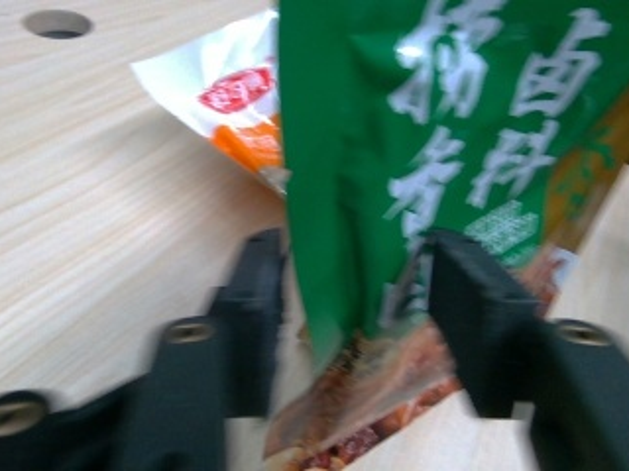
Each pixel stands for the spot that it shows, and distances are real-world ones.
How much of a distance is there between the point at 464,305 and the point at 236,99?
0.212 metres

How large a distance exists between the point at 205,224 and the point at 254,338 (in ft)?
0.598

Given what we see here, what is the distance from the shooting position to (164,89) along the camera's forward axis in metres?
0.242

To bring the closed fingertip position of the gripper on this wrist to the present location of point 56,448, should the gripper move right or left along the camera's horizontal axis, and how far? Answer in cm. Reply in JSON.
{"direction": "left", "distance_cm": 4.6}

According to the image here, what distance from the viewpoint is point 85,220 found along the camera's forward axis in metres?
0.234

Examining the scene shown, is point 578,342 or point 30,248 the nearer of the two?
point 578,342

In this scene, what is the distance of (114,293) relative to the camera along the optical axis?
21.1cm

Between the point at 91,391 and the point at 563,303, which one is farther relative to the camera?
the point at 563,303

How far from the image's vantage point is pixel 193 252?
0.776 feet

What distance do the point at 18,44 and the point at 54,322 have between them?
0.802 feet

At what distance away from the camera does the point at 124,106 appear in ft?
0.985

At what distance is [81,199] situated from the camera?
0.796ft

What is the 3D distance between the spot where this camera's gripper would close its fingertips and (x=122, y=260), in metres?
0.157

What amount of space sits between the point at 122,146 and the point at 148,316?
126mm

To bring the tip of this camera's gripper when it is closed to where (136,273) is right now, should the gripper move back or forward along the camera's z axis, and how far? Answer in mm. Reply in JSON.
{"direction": "forward", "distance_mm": 107}

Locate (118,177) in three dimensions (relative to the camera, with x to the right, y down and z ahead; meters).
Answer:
(-0.118, -0.035, 0.259)

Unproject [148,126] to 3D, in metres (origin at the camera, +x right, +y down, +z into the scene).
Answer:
(-0.113, -0.075, 0.292)

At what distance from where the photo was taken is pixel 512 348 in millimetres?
71

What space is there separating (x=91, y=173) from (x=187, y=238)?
0.074 meters

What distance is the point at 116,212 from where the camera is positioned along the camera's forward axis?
0.793 feet

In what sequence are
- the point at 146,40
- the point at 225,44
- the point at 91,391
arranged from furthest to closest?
the point at 146,40 → the point at 225,44 → the point at 91,391

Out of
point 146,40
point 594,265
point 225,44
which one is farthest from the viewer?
point 146,40

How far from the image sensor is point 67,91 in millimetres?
298

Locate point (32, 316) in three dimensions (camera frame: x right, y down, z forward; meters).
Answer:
(-0.129, 0.037, 0.196)

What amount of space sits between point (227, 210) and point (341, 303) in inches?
6.23

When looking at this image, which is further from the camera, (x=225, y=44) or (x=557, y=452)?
(x=225, y=44)

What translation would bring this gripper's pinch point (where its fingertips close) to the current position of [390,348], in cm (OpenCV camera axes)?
(1.3, 2.8, 2.2)
